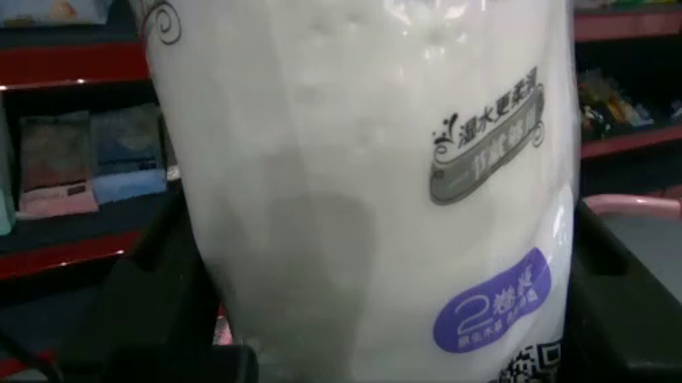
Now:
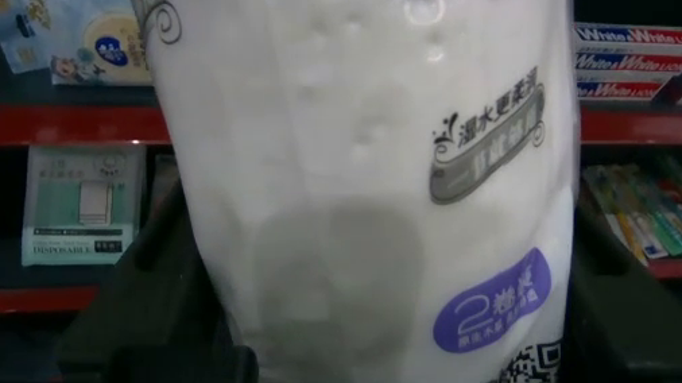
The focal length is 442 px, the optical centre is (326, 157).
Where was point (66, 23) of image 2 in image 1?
out of view
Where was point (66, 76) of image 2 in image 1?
out of view
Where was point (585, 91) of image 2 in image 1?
hidden
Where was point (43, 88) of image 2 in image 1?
out of view
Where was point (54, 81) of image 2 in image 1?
out of view
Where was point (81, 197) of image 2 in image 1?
out of view
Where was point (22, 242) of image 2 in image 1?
out of view
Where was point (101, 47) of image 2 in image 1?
out of view
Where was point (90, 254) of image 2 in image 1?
out of view
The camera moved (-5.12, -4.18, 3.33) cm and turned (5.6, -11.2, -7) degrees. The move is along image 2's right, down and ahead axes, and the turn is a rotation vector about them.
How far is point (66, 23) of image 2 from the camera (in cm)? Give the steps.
In image 1: out of view, so can't triangulate
Depth by eye ≈ 39.7 cm
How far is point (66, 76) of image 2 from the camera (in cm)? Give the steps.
In image 1: out of view, so can't triangulate
Depth by eye ≈ 43.9 cm
